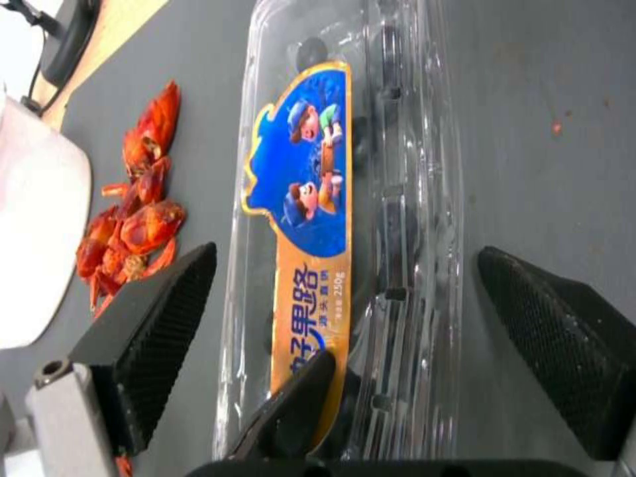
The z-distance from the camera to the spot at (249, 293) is 19.6 centimetres.
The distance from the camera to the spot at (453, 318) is 12.9 centimetres.
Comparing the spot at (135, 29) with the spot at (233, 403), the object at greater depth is the spot at (135, 29).
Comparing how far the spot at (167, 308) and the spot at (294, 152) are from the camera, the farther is the spot at (294, 152).
